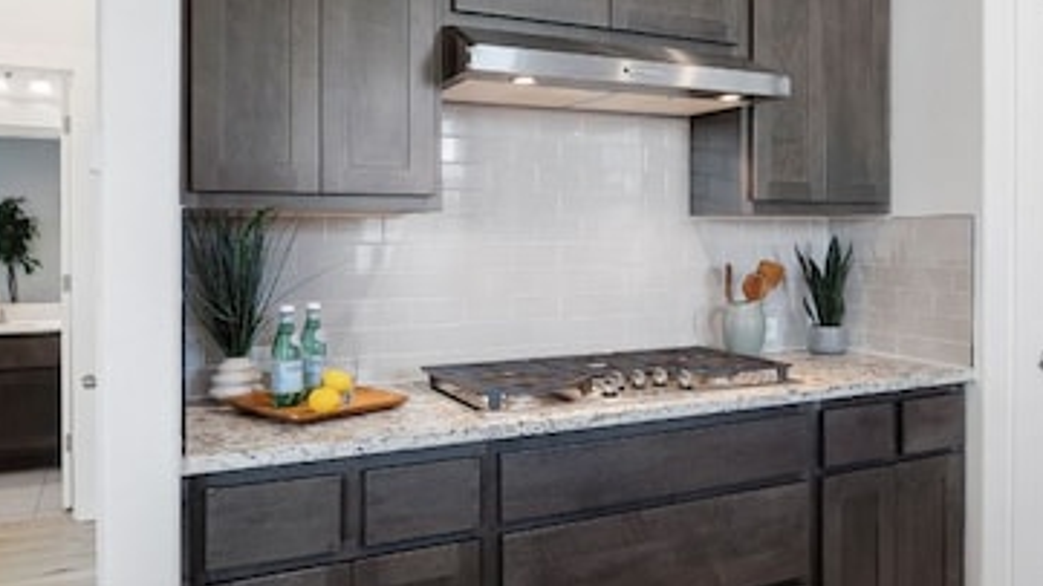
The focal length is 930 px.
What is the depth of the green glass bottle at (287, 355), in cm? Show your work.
Edges: (283, 304), (287, 407)
Actual size ≈ 23.9 cm
Size in pixels = √((287 - 283)² + (407 - 304)²) = 103 px
Depth = focal length · actual size / size in pixels = 930 · 23.9 / 103 = 215.8 cm
